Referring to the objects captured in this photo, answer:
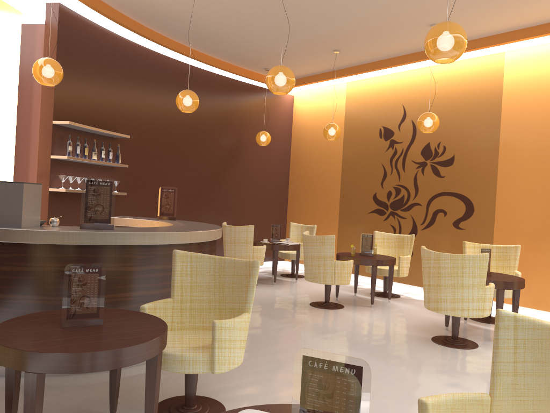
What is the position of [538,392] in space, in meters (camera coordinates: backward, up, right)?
(-1.83, -0.71, 1.01)

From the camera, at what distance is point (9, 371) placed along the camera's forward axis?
258 centimetres

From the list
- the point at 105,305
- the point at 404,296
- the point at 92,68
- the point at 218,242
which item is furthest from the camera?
the point at 218,242

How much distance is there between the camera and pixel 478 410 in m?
1.90

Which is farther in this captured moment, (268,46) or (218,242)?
(218,242)

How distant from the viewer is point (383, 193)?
876 cm

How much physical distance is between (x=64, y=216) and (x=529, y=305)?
663cm

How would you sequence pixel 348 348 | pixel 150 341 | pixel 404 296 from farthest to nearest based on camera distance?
1. pixel 404 296
2. pixel 348 348
3. pixel 150 341

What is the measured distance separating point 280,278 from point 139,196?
2926 mm

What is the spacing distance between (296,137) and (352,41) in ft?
10.8

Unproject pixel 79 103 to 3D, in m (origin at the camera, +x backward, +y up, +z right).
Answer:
(-6.60, 1.42, -2.70)

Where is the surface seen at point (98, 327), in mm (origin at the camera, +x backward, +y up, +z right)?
(-2546, -644, -946)

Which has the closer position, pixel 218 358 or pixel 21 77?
pixel 218 358

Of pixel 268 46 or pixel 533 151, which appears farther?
pixel 268 46

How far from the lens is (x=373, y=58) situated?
830cm

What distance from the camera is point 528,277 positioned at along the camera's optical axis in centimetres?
684

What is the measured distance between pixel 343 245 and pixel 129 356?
7465 mm

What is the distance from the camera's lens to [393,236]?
8.01m

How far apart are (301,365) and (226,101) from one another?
28.0 ft

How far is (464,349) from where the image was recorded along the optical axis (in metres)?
4.91

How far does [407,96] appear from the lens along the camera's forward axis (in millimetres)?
8465

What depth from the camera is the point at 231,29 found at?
731cm

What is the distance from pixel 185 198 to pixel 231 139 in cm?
163
